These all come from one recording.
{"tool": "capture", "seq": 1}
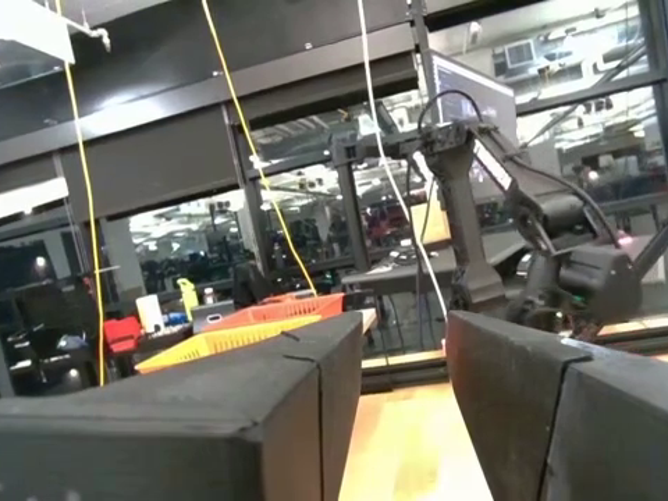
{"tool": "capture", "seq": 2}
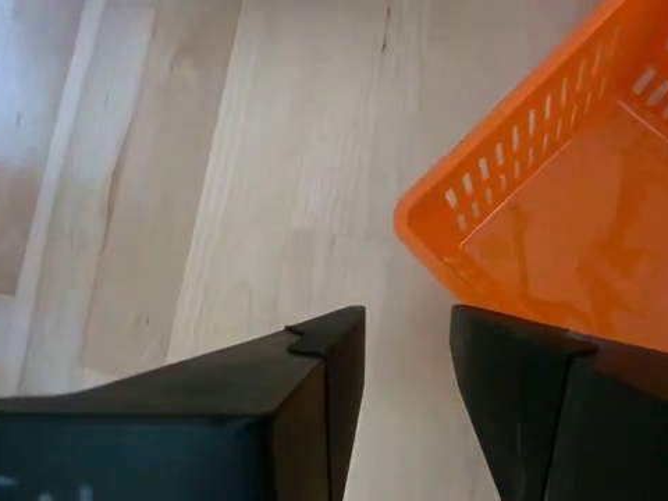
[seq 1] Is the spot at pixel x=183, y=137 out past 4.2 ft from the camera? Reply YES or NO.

YES

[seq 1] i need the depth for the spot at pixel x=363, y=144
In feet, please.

4 ft

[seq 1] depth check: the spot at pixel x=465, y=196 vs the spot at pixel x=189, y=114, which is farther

the spot at pixel x=189, y=114

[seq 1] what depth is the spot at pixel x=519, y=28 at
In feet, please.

8 ft

